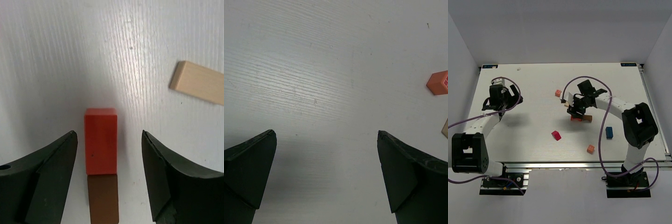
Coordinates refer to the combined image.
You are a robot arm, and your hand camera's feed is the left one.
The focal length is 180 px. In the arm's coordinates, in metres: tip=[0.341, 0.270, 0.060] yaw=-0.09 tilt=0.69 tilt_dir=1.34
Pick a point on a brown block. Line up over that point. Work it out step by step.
Brown block: at (103, 198)
Going straight down, the gripper lands at: (107, 129)
Error right in the picture ≈ -0.005 m
Error up in the picture ≈ -0.072 m
Picture right, in the arm's axes = (cos(yaw), sin(yaw)) = (cos(-0.09), sin(-0.09)) = (0.996, -0.090)
Picture up, in the arm's axes = (-sin(yaw), cos(yaw)) = (0.090, 0.996)
Move = error right · picture right + error up · picture up = -0.005 · (0.996, -0.090) + (-0.072) · (0.090, 0.996) = (-0.011, -0.071) m
Goal = tip + move = (0.341, 0.270) + (-0.011, -0.071) = (0.330, 0.199) m
Length of the move = √((-0.011)² + (-0.071)²) = 0.072 m
Lined up already (within 0.02 m)? 0.072 ≥ 0.02, so no
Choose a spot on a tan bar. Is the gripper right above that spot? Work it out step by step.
Tan bar: at (203, 82)
Going straight down, the gripper lands at: (107, 129)
Error right in the picture ≈ 0.095 m
Error up in the picture ≈ 0.042 m
Picture right, in the arm's axes = (cos(yaw), sin(yaw)) = (cos(-0.09), sin(-0.09)) = (0.996, -0.090)
Picture up, in the arm's axes = (-sin(yaw), cos(yaw)) = (0.090, 0.996)
Move = error right · picture right + error up · picture up = 0.095 · (0.996, -0.090) + 0.042 · (0.090, 0.996) = (0.098, 0.033) m
Goal = tip + move = (0.341, 0.270) + (0.098, 0.033) = (0.439, 0.303) m
Length of the move = √(0.098² + 0.033²) = 0.103 m
Lined up (within 0.02 m)? 0.103 ≥ 0.02, so no
